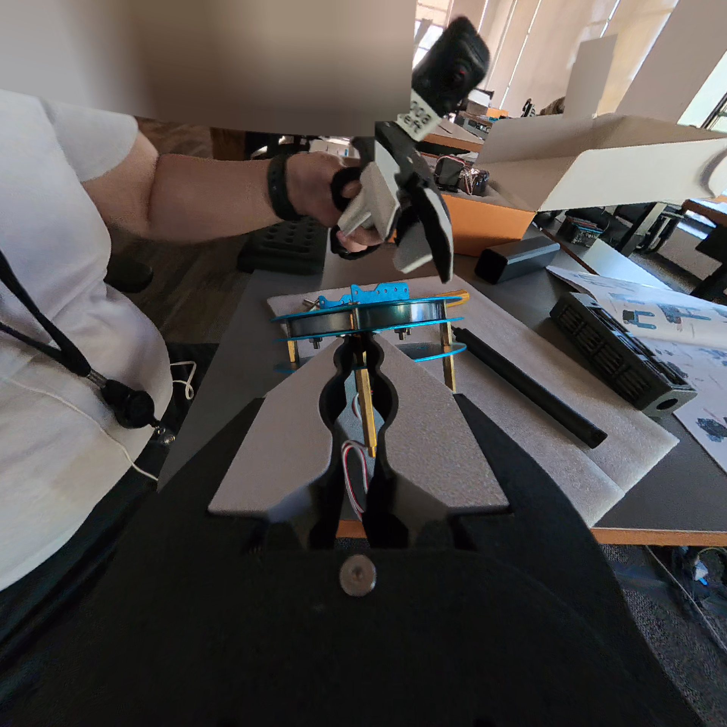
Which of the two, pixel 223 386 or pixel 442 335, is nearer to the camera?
pixel 442 335

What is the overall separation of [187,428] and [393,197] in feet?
0.691

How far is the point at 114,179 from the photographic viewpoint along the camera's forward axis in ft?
1.015

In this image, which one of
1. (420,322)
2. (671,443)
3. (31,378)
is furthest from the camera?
(671,443)

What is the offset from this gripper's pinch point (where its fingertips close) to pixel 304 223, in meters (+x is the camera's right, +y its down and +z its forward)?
(-0.084, -0.190, 0.288)

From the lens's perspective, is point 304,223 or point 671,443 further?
point 304,223

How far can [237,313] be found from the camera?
1.002 ft

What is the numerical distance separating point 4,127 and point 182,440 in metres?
0.216

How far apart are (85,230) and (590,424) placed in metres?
0.432

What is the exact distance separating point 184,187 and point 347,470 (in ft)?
1.140

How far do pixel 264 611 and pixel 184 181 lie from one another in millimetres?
413

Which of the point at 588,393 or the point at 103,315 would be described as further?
the point at 588,393

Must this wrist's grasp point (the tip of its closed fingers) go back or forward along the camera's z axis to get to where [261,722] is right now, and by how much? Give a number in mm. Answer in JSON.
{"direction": "back", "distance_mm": 116}

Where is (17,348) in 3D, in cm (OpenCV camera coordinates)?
(-21.4, -0.9, 18.8)

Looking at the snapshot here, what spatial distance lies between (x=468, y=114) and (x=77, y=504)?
4217 mm

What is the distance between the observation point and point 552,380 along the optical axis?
312mm

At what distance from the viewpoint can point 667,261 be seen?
3118 millimetres

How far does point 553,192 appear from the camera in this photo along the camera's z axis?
46.8cm

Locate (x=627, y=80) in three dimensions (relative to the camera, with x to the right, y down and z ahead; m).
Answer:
(3.228, -3.454, 3.723)

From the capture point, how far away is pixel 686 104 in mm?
2953

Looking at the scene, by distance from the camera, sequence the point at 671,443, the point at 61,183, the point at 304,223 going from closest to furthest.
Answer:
1. the point at 61,183
2. the point at 671,443
3. the point at 304,223

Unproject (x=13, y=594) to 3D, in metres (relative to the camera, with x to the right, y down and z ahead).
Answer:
(-0.242, 0.160, 0.212)

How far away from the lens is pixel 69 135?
0.256 m

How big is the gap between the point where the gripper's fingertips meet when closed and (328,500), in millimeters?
92

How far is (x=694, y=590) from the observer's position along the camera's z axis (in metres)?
0.869

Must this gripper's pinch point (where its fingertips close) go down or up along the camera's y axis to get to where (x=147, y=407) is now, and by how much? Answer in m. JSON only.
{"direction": "down", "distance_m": 0.049}

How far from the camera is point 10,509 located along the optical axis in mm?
186
